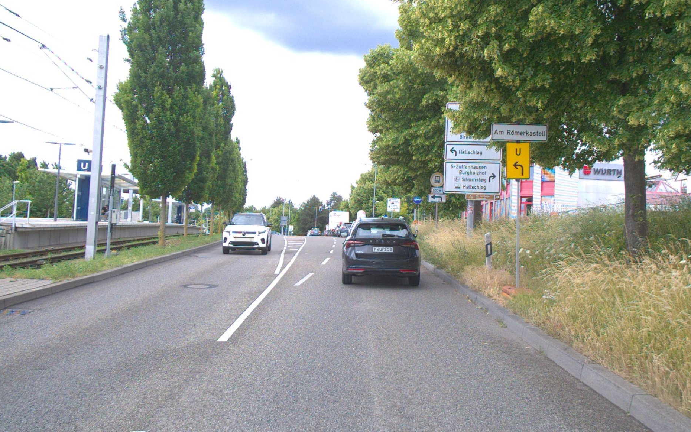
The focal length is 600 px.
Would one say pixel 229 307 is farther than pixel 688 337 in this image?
Yes

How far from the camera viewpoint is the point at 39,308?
9507 millimetres

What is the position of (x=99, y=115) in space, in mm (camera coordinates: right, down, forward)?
(-8723, -3411, 21407)

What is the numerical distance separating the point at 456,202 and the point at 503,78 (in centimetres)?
2775

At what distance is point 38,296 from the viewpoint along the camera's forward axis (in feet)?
33.8

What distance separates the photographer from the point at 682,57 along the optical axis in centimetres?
803

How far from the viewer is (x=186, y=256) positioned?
21806 mm

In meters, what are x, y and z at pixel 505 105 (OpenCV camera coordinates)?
(3.39, -2.23, 12.59)

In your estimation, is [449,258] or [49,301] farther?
[449,258]

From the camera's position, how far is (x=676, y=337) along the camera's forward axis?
4.87 m

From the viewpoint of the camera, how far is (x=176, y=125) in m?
27.0

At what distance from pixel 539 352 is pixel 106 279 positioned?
998cm

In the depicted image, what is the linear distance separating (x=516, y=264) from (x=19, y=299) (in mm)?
9279

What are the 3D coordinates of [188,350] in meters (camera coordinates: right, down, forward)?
(-1.76, 1.44, 6.78)

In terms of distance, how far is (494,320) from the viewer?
29.7ft

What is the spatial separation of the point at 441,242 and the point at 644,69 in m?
9.10

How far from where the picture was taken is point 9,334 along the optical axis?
7.48 meters

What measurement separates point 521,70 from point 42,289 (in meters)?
9.01

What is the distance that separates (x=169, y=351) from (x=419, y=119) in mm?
20313

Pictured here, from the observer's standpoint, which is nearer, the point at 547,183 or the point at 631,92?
the point at 631,92

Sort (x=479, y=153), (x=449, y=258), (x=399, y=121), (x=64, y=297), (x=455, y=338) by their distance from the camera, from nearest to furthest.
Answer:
1. (x=455, y=338)
2. (x=64, y=297)
3. (x=449, y=258)
4. (x=479, y=153)
5. (x=399, y=121)

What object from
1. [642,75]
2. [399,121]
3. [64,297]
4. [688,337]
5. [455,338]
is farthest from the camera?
[399,121]

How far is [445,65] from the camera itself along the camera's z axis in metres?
10.5
